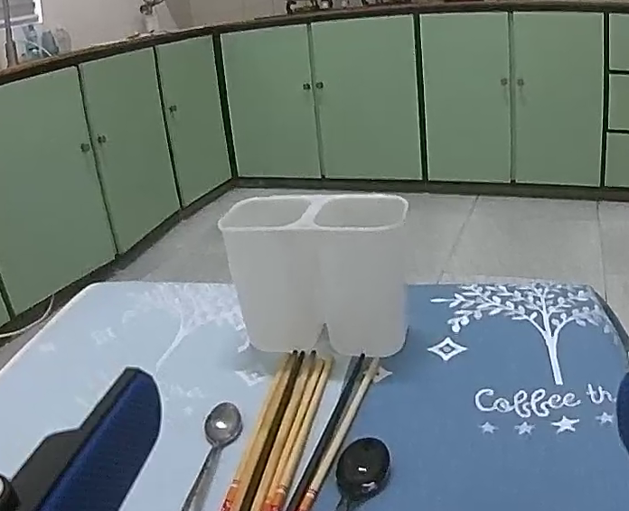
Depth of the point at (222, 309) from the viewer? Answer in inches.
22.4
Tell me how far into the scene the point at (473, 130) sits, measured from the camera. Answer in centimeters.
209.6
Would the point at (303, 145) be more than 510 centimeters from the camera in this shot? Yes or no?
No.
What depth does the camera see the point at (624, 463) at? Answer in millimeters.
305
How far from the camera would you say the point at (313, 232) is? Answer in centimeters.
42.1
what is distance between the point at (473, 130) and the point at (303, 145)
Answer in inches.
30.0
